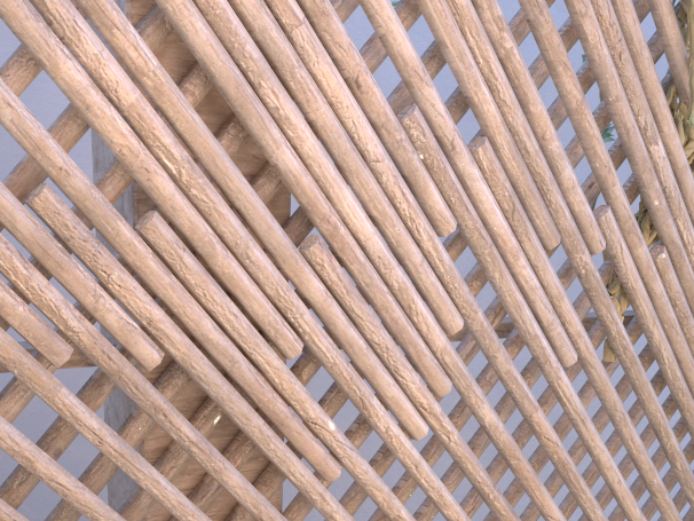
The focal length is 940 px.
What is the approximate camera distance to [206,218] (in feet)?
4.24

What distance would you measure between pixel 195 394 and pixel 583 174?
8.39ft

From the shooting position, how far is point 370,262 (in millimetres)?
1470

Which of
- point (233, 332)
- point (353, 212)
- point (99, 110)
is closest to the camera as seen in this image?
point (99, 110)

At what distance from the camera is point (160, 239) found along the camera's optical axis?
4.07 ft

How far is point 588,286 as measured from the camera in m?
1.76

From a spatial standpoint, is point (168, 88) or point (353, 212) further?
point (353, 212)

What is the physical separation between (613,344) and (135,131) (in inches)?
39.7

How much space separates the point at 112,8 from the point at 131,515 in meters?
0.62

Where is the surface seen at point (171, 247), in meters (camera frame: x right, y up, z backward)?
(-0.22, 0.01, -1.25)

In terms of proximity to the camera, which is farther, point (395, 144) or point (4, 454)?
point (4, 454)

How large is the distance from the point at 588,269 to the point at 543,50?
36 centimetres

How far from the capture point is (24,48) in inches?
47.1

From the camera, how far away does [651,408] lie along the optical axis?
6.27 feet

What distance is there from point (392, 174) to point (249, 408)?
39 centimetres

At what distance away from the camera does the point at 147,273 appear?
1232 mm

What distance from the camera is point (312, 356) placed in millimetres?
1470

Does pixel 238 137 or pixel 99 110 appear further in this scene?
pixel 238 137

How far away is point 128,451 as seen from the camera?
1.22m

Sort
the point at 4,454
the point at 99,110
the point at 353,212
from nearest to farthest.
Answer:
the point at 99,110 < the point at 353,212 < the point at 4,454

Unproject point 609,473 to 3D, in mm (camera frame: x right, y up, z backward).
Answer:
(524, -408, -1858)

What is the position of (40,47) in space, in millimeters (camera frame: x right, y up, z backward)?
(-334, 217, -1146)

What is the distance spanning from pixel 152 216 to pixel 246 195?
5.3 inches
